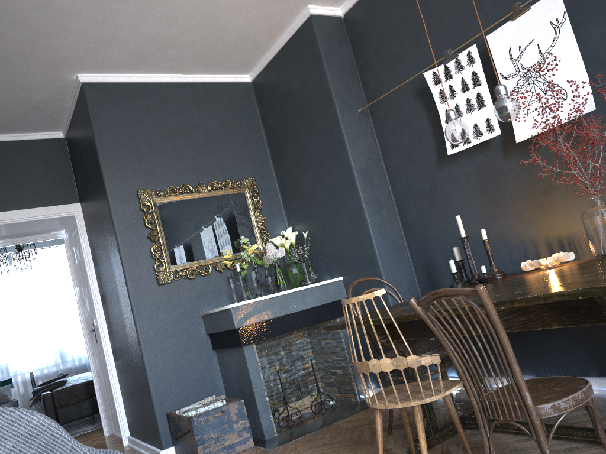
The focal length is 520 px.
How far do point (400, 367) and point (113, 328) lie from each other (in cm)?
318

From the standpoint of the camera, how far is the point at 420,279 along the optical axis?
3.87 m

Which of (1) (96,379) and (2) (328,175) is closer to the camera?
(2) (328,175)

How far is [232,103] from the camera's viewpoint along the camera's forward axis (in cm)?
475

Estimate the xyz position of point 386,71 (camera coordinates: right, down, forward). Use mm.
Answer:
(607, -1200, 3833)

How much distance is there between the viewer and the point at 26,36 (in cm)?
345

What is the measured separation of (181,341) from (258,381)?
744 millimetres

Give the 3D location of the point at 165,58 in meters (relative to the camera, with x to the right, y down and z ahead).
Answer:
(-1.09, -1.41, 4.18)

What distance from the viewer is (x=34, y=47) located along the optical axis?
3.59 metres

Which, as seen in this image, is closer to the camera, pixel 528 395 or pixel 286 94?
pixel 528 395

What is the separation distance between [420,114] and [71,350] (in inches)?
294

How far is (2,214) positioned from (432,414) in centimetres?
398

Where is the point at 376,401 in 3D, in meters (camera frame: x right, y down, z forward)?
(0.32, 0.71, 2.26)

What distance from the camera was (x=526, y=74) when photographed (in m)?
2.82

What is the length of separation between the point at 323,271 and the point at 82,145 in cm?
231

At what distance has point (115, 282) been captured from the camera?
4254 mm

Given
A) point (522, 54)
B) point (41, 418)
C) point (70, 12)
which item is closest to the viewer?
point (41, 418)

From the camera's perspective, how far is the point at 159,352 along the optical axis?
155 inches

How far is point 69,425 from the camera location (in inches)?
276

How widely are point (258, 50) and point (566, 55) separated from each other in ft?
8.46

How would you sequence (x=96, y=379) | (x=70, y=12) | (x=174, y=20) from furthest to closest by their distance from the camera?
(x=96, y=379)
(x=174, y=20)
(x=70, y=12)

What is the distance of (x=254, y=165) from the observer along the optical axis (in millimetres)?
4723
